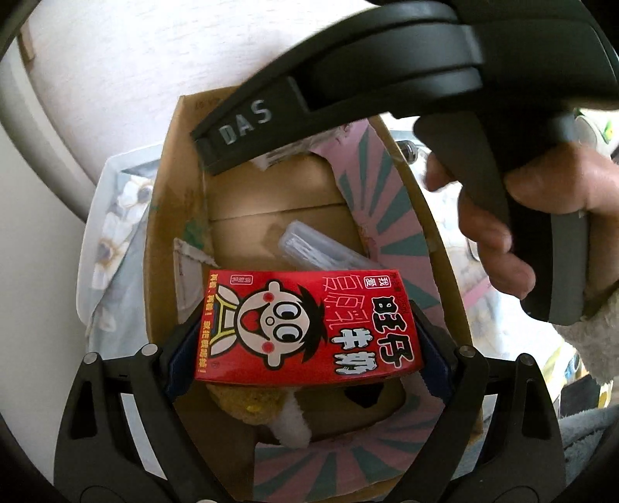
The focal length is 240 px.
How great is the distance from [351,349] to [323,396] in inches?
5.00

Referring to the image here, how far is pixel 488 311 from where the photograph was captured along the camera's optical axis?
8.95 inches

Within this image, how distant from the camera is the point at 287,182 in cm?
24.9

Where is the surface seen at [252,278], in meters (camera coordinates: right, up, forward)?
(-0.022, -0.010, 0.095)

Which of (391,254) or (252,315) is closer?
(252,315)

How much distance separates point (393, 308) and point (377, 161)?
0.430ft

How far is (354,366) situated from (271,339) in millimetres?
32

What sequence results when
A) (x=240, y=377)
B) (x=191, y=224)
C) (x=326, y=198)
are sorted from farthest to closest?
(x=326, y=198) > (x=191, y=224) > (x=240, y=377)

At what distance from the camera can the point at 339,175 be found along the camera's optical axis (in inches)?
9.30

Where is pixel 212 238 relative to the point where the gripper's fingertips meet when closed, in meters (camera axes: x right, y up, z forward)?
(-0.091, 0.049, 0.084)

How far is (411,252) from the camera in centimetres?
15.5

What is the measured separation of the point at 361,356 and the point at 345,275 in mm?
35

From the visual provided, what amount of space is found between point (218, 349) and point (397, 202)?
15.0 centimetres

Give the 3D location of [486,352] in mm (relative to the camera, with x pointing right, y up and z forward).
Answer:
(216, -120, 208)

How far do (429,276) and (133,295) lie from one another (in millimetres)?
264

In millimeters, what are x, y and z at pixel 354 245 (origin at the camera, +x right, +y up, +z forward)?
(45, 8, 226)

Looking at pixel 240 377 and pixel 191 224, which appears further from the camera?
pixel 191 224

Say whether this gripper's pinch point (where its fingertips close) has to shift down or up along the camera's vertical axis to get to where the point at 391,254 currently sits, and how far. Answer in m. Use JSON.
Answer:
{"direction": "up", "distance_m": 0.034}

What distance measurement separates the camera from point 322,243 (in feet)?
0.648

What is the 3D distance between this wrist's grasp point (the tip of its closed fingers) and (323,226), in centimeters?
12.0

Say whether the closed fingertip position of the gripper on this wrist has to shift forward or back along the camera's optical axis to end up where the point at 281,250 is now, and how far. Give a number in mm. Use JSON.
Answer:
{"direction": "forward", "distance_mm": 89}

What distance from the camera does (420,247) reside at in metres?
0.147

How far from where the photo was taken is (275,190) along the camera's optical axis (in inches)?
9.58

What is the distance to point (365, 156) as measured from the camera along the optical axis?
19.1cm

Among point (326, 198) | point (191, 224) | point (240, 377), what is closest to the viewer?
point (240, 377)

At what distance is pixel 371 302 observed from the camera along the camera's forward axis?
93 mm
